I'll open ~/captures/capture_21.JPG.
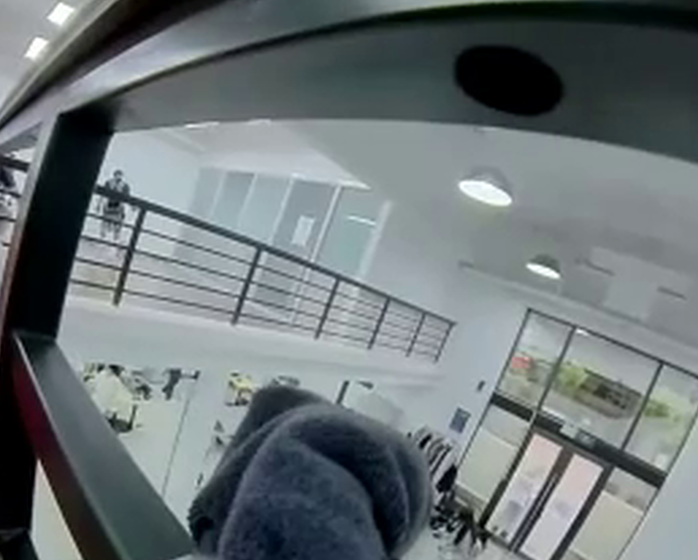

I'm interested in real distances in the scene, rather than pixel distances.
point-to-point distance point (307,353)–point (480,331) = 440 cm
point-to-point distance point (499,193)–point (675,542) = 640 cm
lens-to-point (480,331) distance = 777 cm
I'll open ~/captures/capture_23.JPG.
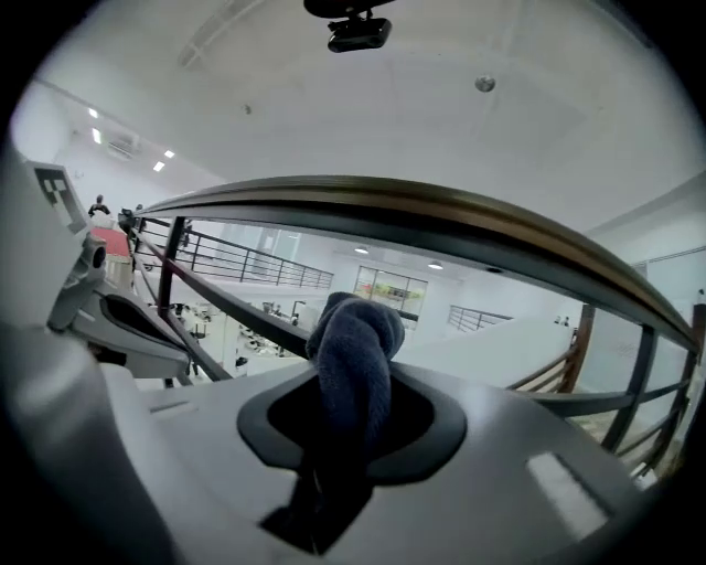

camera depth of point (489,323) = 355 cm
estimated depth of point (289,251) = 570 cm
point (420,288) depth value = 766 cm
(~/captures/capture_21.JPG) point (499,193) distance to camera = 358 cm
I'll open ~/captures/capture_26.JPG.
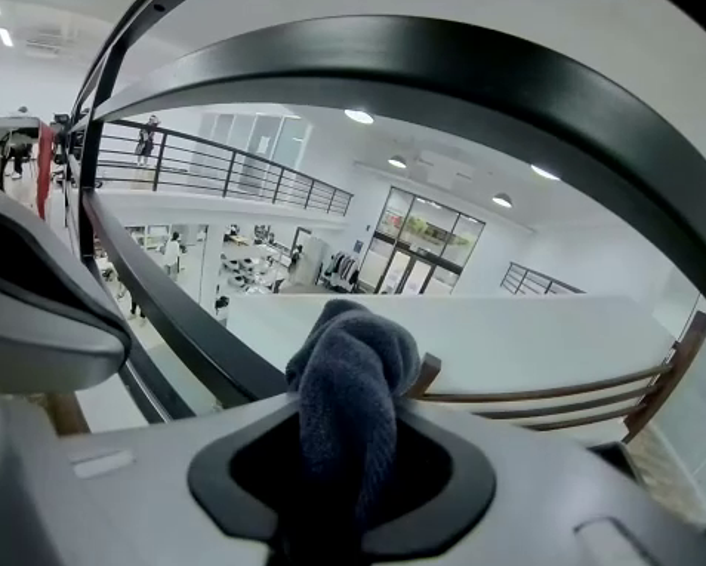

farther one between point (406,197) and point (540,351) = point (406,197)
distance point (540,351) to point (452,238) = 662 cm
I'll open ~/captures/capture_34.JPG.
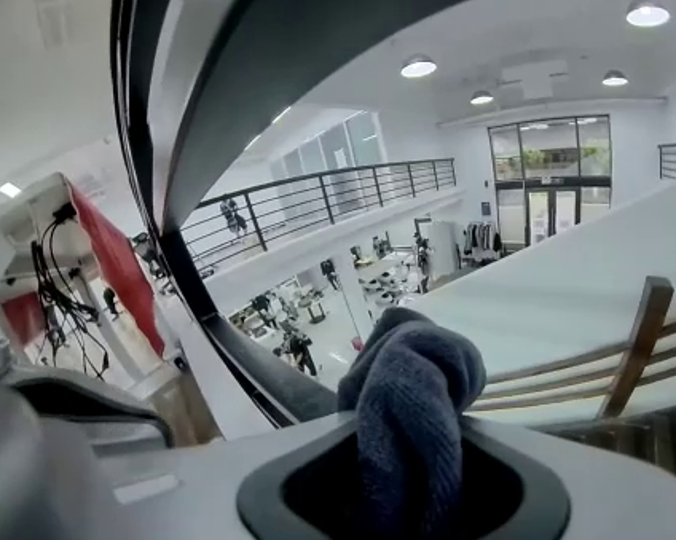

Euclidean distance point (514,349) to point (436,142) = 684 cm
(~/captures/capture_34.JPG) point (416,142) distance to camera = 587 cm
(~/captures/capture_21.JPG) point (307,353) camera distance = 458 cm
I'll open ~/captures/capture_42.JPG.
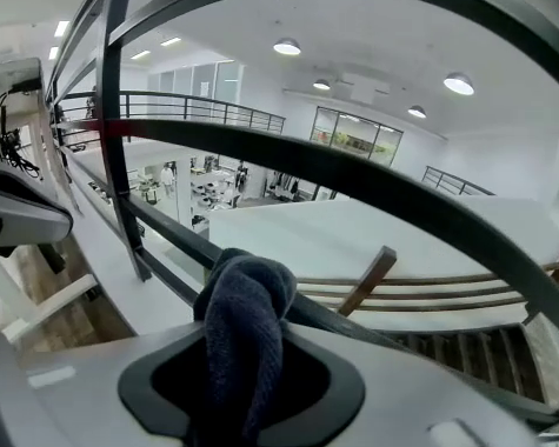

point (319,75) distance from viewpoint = 560 cm
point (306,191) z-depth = 843 cm
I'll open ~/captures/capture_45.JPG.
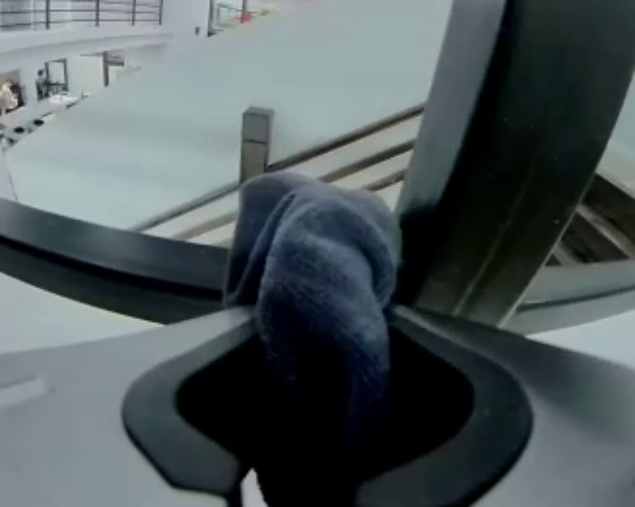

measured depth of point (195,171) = 168 cm
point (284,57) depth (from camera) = 122 cm
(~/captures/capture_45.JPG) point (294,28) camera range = 112 cm
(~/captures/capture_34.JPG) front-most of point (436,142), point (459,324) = point (459,324)
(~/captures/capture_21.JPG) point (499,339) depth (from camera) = 759 cm
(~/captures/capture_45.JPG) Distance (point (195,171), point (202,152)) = 15 cm
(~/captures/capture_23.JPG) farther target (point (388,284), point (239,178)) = point (388,284)
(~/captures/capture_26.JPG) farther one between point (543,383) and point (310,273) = point (310,273)
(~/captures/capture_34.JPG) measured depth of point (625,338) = 74 cm
